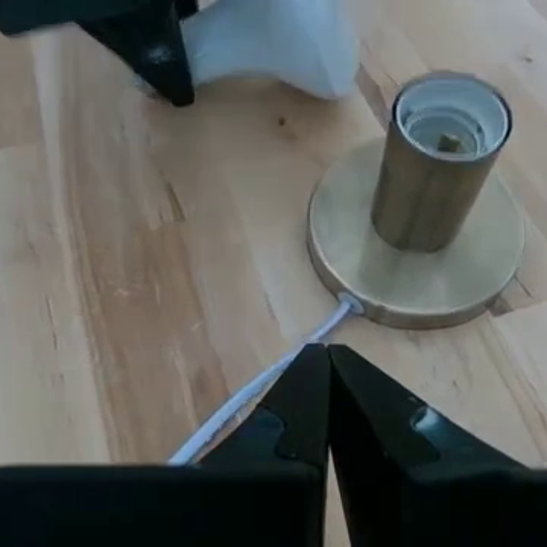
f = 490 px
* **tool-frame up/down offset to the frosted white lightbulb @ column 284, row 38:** 80 mm up
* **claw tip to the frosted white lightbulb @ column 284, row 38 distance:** 183 mm
